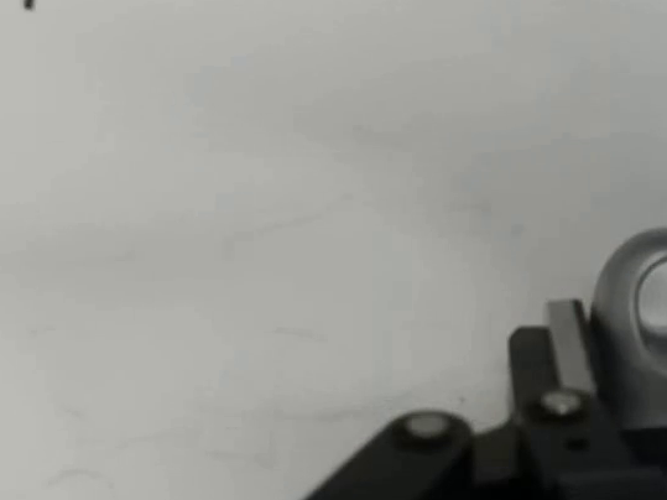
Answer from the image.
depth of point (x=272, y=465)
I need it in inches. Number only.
7.7
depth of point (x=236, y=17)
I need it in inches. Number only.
7.3
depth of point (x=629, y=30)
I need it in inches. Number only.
6.9
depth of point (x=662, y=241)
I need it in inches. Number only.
6.2
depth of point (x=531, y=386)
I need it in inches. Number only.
5.5
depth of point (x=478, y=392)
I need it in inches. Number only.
7.4
